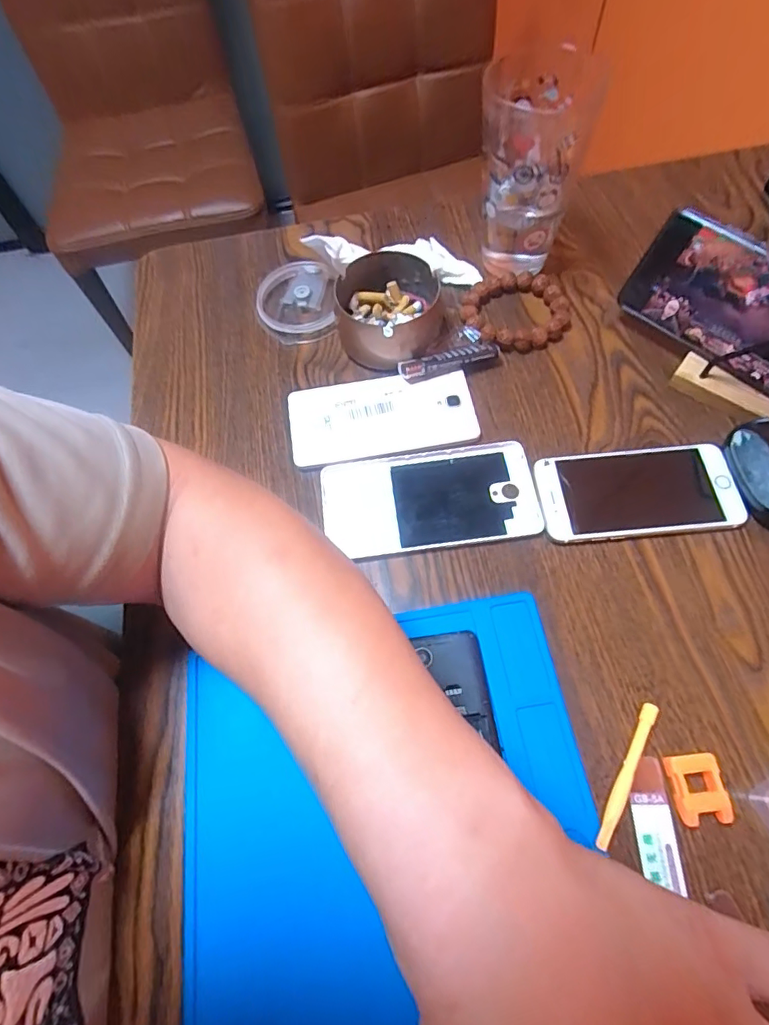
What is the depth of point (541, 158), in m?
0.377
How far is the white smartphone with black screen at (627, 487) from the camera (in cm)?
36.6
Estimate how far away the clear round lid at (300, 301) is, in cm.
45.9
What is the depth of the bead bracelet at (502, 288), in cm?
43.9
